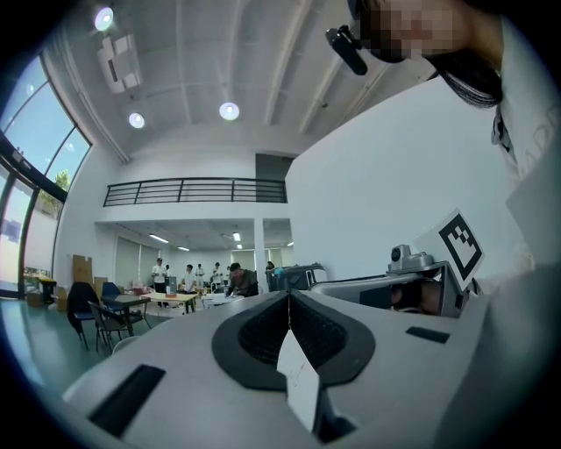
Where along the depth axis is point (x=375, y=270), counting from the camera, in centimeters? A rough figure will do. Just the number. 130
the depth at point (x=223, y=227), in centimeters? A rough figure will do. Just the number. 409
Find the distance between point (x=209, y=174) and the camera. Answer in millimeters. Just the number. 3662
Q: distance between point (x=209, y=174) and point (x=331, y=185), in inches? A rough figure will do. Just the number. 143
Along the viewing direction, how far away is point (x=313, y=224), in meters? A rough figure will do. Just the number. 2.61
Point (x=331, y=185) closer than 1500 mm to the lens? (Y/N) N
